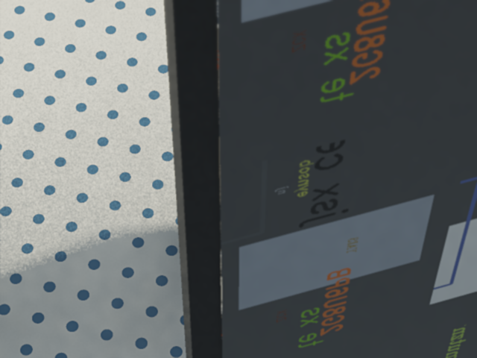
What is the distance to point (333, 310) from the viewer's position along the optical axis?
0.439 metres

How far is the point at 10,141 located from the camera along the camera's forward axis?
0.752m

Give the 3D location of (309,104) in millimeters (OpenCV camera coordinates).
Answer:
(16, -17, 340)

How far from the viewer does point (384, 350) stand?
476mm

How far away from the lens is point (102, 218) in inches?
28.72

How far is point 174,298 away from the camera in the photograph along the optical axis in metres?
0.707

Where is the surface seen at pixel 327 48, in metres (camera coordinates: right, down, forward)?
(0.019, -0.028, 0.324)

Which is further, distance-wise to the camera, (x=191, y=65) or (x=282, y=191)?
(x=282, y=191)

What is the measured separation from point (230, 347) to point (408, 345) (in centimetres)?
6.9

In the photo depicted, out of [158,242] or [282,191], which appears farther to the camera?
[158,242]

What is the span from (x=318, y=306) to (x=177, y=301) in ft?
0.915

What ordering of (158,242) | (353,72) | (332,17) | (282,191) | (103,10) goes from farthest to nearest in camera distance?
(103,10) > (158,242) > (282,191) > (353,72) > (332,17)

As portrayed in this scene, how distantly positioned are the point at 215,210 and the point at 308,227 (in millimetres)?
33

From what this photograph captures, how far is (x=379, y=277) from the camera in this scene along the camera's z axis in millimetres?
430

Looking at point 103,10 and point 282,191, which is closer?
point 282,191

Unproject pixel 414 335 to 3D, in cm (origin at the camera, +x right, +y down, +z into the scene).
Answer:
(5.5, 4.9, 47.4)

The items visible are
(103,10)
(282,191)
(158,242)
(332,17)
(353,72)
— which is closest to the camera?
(332,17)

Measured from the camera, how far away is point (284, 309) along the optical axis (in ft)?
1.404

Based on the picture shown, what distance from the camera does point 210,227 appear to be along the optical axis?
0.376 metres

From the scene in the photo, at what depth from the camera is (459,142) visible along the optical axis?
1.235 feet

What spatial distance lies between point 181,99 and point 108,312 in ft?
1.282

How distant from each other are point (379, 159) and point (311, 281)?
0.193 ft

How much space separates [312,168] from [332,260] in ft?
0.173
